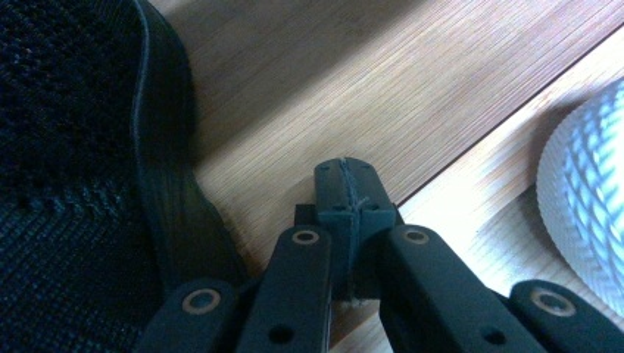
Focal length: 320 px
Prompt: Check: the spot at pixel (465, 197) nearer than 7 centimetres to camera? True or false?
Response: False

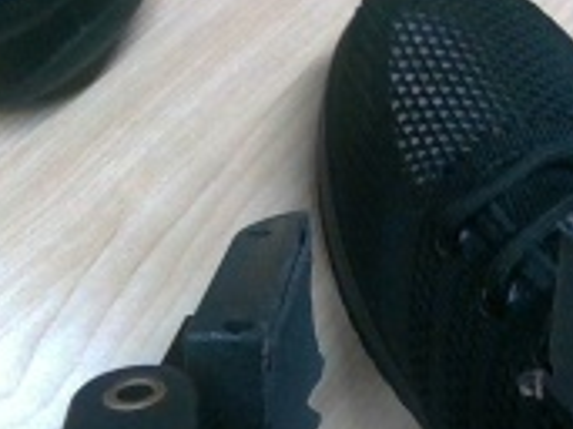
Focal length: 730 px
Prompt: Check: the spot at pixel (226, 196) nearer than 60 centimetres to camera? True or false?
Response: True

